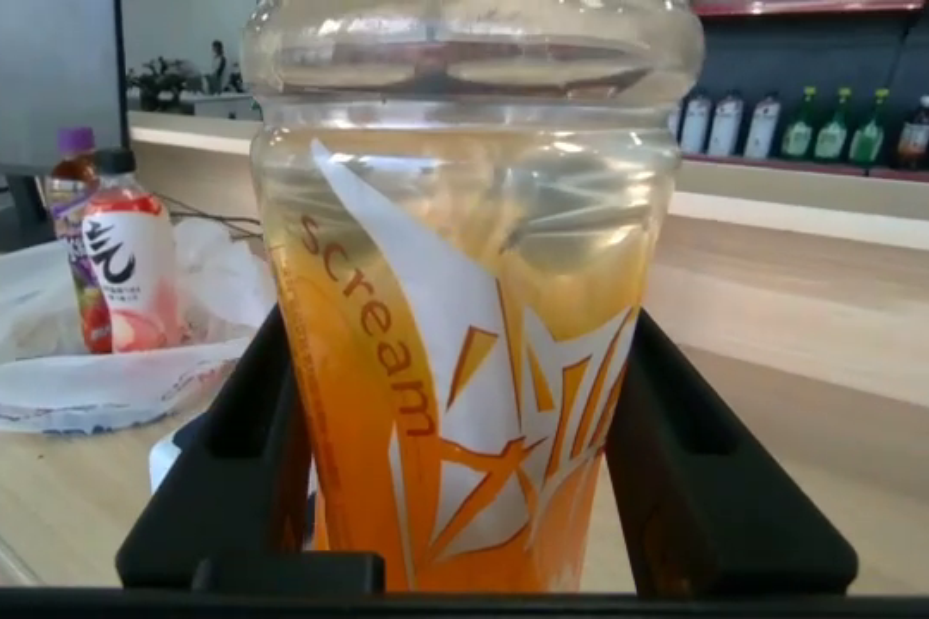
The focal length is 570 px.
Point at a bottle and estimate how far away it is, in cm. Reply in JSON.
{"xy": [126, 222], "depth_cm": 43.0}
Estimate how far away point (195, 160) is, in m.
0.945
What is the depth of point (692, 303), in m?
0.535
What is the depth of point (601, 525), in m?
0.358
